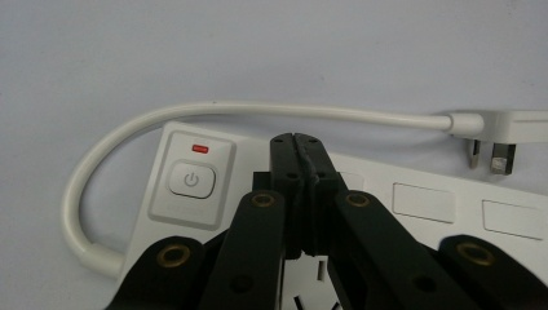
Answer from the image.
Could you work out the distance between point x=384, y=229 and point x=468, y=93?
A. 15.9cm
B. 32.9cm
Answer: A.
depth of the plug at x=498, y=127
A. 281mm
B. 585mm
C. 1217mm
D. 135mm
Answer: D.
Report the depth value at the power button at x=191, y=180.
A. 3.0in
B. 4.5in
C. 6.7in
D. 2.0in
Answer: B.
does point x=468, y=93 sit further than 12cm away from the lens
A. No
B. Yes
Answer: B.
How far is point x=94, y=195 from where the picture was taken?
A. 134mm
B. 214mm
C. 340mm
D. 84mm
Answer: A.
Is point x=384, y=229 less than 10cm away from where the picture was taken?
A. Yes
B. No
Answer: A.
